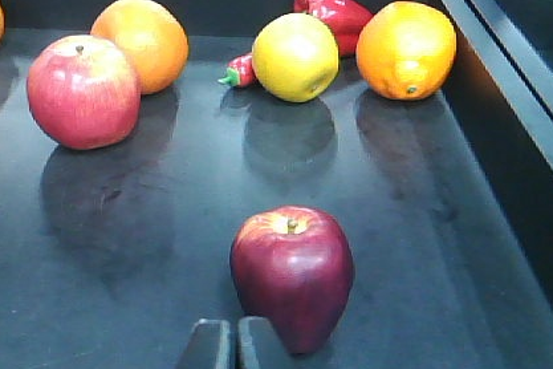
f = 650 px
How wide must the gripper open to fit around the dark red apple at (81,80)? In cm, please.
9.3 cm
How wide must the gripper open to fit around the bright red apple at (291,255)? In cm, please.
7.1 cm
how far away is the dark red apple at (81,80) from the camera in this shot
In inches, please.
21.1 in
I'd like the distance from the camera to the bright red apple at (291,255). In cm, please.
36.9 cm
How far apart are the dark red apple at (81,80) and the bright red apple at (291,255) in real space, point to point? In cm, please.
26.3 cm
